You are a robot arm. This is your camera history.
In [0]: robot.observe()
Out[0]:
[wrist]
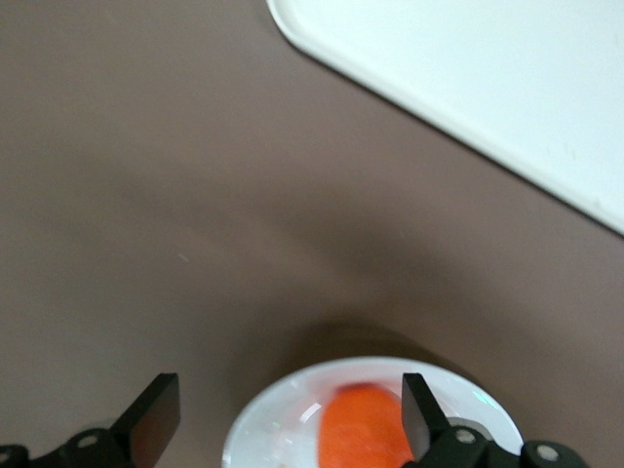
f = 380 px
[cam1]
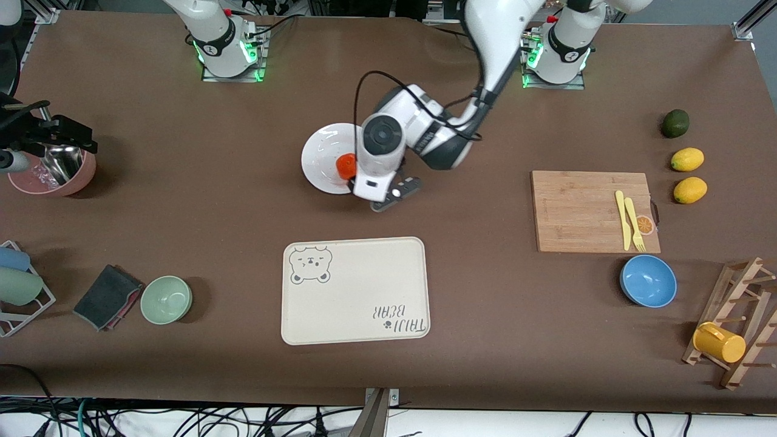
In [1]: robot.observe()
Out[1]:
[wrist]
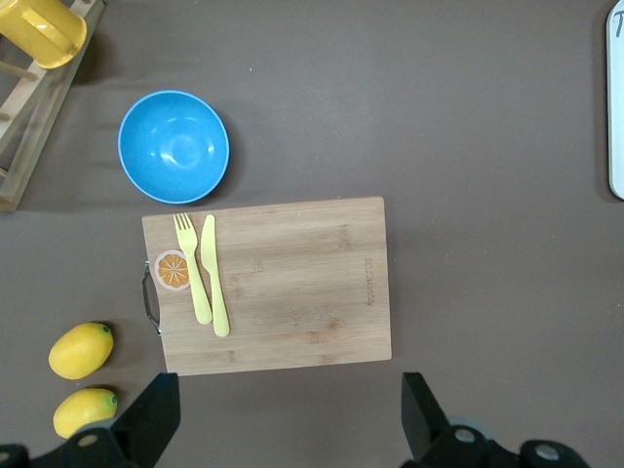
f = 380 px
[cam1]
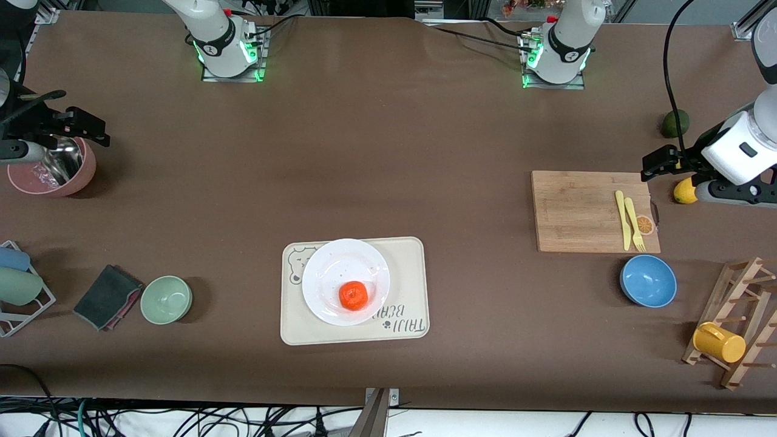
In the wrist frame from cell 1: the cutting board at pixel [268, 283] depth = 0.528 metres
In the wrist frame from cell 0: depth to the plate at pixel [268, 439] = 0.280 metres
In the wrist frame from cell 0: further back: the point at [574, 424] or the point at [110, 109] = the point at [574, 424]
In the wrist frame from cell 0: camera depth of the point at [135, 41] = 0.222 metres
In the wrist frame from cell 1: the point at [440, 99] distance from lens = 0.503 metres
